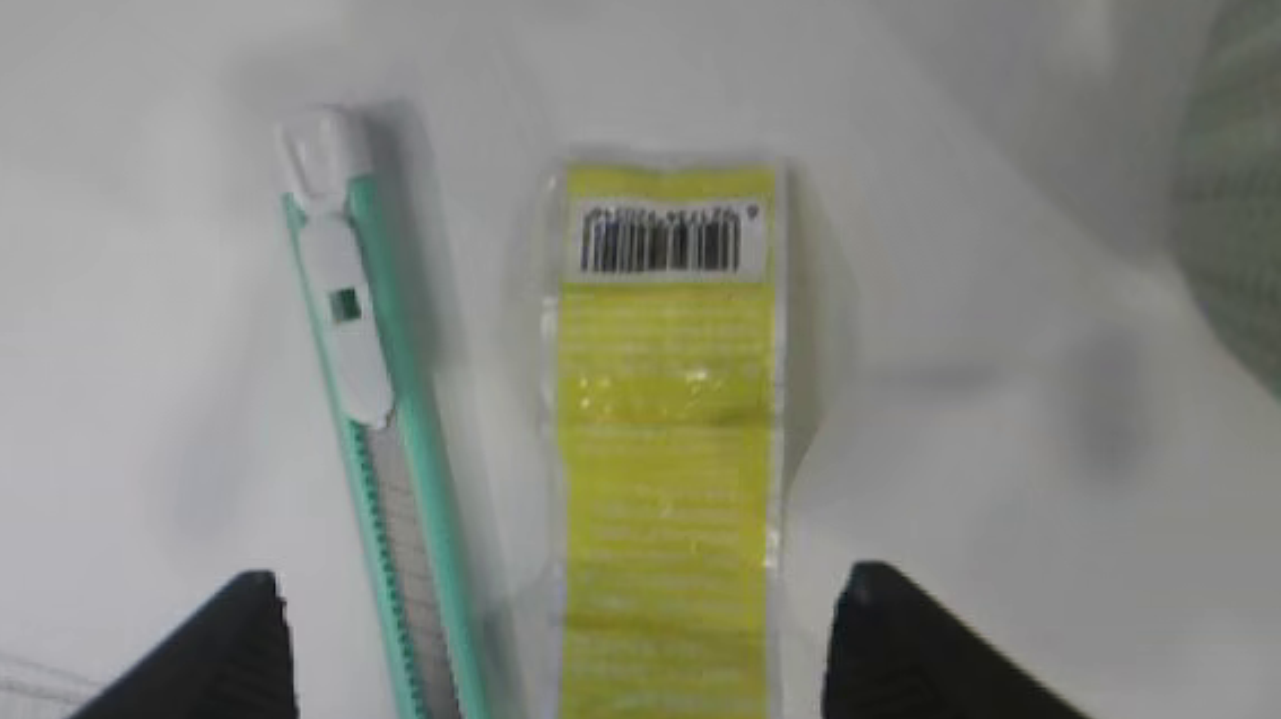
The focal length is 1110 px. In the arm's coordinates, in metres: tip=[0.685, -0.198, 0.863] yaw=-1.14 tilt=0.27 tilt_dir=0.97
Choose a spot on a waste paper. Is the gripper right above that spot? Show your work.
Waste paper: pixel (665, 548)
Where the gripper would land: (594, 458)
Offset right in the picture ≈ 0.011 m
Offset up in the picture ≈ -0.016 m
Picture right, in the arm's axes = (cos(yaw), sin(yaw)) = (cos(-1.14), sin(-1.14)) = (0.418, -0.909)
Picture up, in the arm's axes = (-sin(yaw), cos(yaw)) = (0.909, 0.418)
Move = offset right * picture right + offset up * picture up = 0.011 * (0.418, -0.909) + (-0.016) * (0.909, 0.418) = (-0.010, -0.017) m
Target = tip + move = (0.685, -0.198) + (-0.010, -0.017) = (0.675, -0.215) m
Distance to move = sqrt((-0.010)^2 + (-0.017)^2) = 0.01972 m
Lined up (within 0.02 m)? 0.01972 < 0.02, so yes
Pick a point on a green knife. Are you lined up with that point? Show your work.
Green knife: pixel (389, 489)
Where the gripper would land: (594, 458)
Offset right in the picture ≈ -0.035 m
Offset up in the picture ≈ -0.008 m
Picture right, in the arm's axes = (cos(yaw), sin(yaw)) = (cos(-1.14), sin(-1.14)) = (0.418, -0.909)
Picture up, in the arm's axes = (-sin(yaw), cos(yaw)) = (0.909, 0.418)
Move = offset right * picture right + offset up * picture up = -0.035 * (0.418, -0.909) + (-0.008) * (0.909, 0.418) = (-0.022, 0.028) m
Target = tip + move = (0.685, -0.198) + (-0.022, 0.028) = (0.663, -0.170) m
Distance to move = sqrt((-0.022)^2 + 0.028^2) = 0.036 m
Lined up (within 0.02 m)? 0.036 >= 0.02, so no
